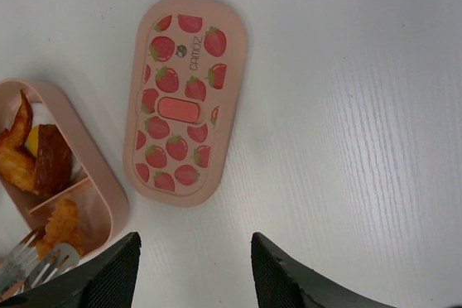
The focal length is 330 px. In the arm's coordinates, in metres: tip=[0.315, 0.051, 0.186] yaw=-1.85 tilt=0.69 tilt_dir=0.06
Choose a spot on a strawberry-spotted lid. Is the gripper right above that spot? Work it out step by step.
Strawberry-spotted lid: at (184, 98)
Spot straight below the gripper: (243, 173)
Offset right in the picture ≈ -0.054 m
Offset up in the picture ≈ 0.069 m
Picture right, in the arm's axes = (cos(yaw), sin(yaw)) = (cos(-1.85), sin(-1.85)) = (-0.276, -0.961)
Picture up, in the arm's axes = (-sin(yaw), cos(yaw)) = (0.961, -0.276)
Move = offset right × picture right + offset up × picture up = -0.054 × (-0.276, -0.961) + 0.069 × (0.961, -0.276) = (0.081, 0.033) m
Goal = tip + move = (0.315, 0.051) + (0.081, 0.033) = (0.396, 0.084) m
Distance to move = √(0.081² + 0.033²) = 0.087 m
Lined up (within 0.02 m)? 0.087 ≥ 0.02, so no
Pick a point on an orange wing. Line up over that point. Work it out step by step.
Orange wing: at (13, 151)
Spot straight below the gripper: (243, 173)
Offset right in the picture ≈ -0.239 m
Offset up in the picture ≈ 0.015 m
Picture right, in the arm's axes = (cos(yaw), sin(yaw)) = (cos(-1.85), sin(-1.85)) = (-0.276, -0.961)
Picture up, in the arm's axes = (-sin(yaw), cos(yaw)) = (0.961, -0.276)
Move = offset right × picture right + offset up × picture up = -0.239 × (-0.276, -0.961) + 0.015 × (0.961, -0.276) = (0.080, 0.226) m
Goal = tip + move = (0.315, 0.051) + (0.080, 0.226) = (0.395, 0.277) m
Distance to move = √(0.080² + 0.226²) = 0.240 m
Lined up before the move (within 0.02 m)? 0.240 ≥ 0.02, so no
